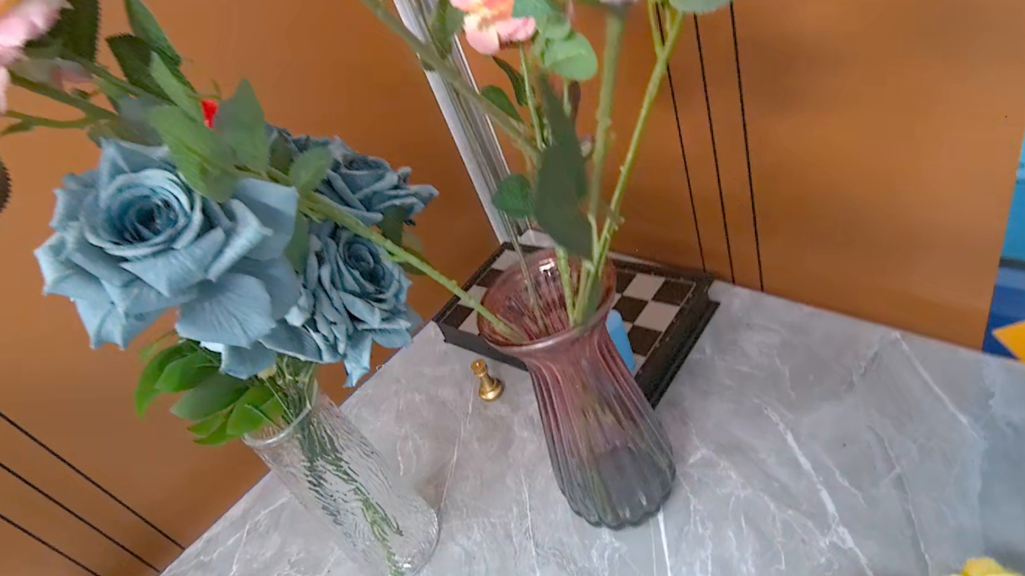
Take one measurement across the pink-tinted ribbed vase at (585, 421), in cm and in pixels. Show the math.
Physical span ≈ 22.3 cm
Opposite edges: (532, 256), (620, 528)
Apparent span = √((620 − 532)² + (528 − 256)²) = 286 px
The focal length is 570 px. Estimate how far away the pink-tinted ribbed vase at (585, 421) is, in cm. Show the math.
Depth = focal length × physical span / apparent span = 570 × 22.3 / 286 = 44.4 cm
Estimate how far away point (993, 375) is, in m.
0.46
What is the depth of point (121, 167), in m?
0.24
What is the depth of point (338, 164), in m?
0.35
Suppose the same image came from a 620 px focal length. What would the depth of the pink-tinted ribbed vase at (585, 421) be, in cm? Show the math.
Depth = focal length × physical span / apparent span = 620 × 22.3 / 286 = 48.3 cm
